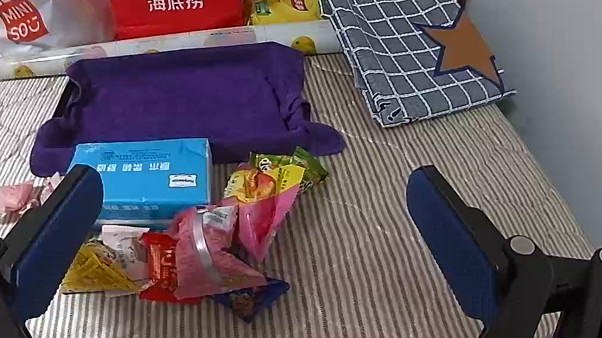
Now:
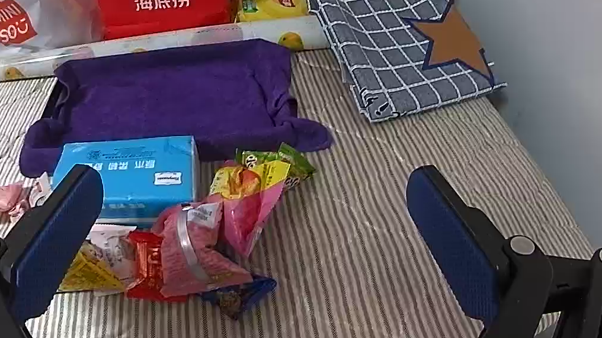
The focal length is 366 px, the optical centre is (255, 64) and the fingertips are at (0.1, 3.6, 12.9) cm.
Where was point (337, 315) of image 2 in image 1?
[348, 318]
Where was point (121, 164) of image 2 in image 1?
[135, 166]
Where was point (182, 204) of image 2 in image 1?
[197, 207]
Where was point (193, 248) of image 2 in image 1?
[209, 250]
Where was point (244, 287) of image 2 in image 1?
[257, 290]
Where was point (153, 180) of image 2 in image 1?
[168, 182]
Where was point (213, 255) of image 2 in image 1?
[228, 258]
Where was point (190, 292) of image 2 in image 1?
[203, 294]
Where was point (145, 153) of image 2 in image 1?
[159, 155]
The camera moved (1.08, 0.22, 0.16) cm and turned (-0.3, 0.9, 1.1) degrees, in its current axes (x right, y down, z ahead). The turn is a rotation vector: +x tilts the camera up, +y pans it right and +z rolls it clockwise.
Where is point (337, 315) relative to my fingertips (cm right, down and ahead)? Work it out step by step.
Same point in image 1: (348, 318)
Lens distortion: too large to triangulate
Depth: about 26.1 cm
Right of the camera: about 7.2 cm
Down from the camera: about 22.2 cm
From the fingertips = (right, down, depth) - fingertips = (7.2, 22.2, 26.1) - (0.1, 3.6, 12.9) = (7.1, 18.6, 13.2) cm
If I closed now, would that point be between the fingertips? no
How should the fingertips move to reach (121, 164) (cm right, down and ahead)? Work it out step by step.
Same point in image 1: (135, 166)
Lens distortion: too large to triangulate
Depth: about 34.1 cm
Right of the camera: about -13.5 cm
Down from the camera: about 10.2 cm
From the fingertips = (right, down, depth) - fingertips = (-13.5, 10.2, 34.1) - (0.1, 3.6, 12.9) = (-13.6, 6.6, 21.2) cm
If I closed now, would that point be between the fingertips? no
